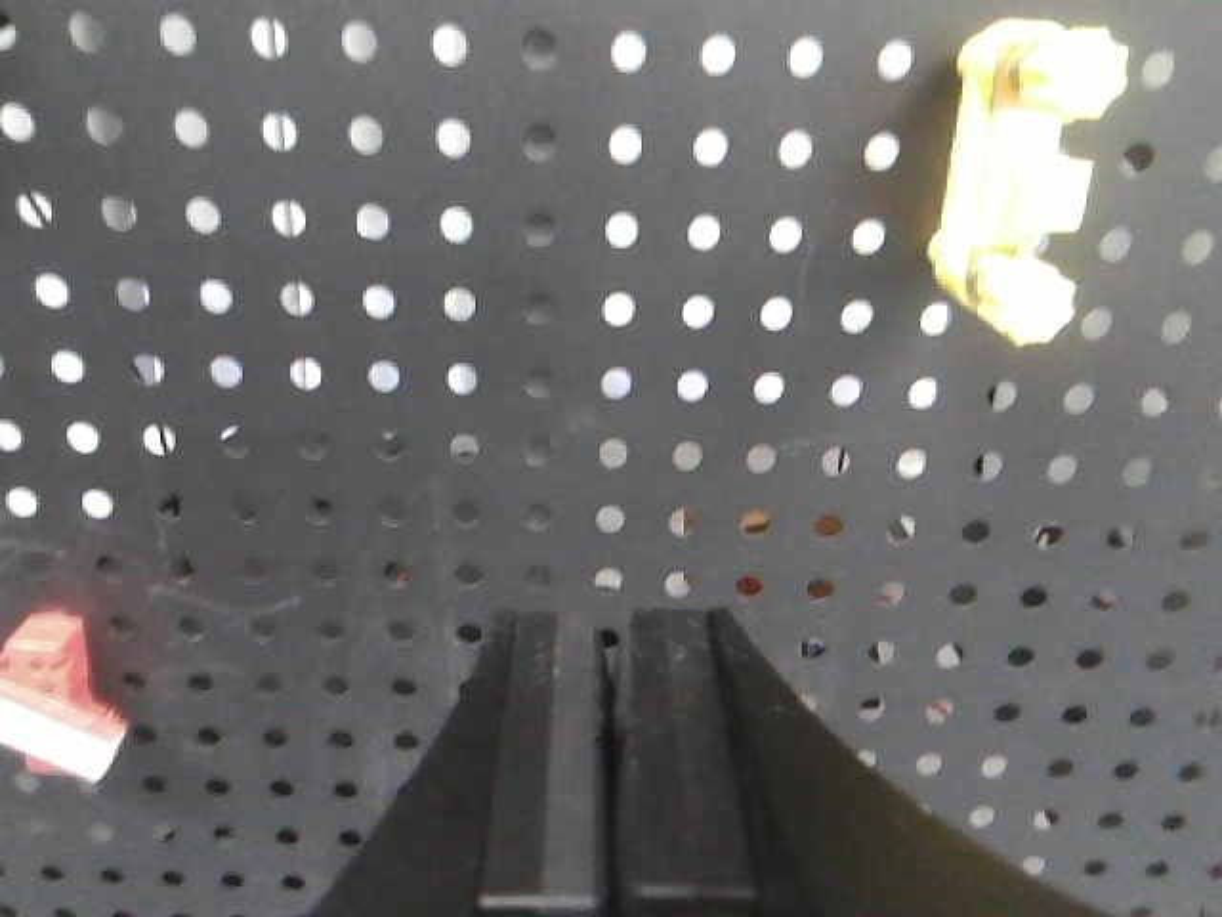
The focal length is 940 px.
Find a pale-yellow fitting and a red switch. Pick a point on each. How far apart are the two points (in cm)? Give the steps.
Pale-yellow fitting: at (1024, 174), depth ≈ 15.9 cm
Red switch: at (52, 692), depth ≈ 21.8 cm
Offset across the image ≈ 22.1 cm
Depth offset = 21.8 - 15.9 = 5.9 cm
Total distance = √(offset across the image² + depth offset²) = √(22.1² + 5.9²) = 22.9 cm
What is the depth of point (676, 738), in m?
0.087
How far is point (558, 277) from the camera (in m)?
0.186
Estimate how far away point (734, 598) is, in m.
0.212
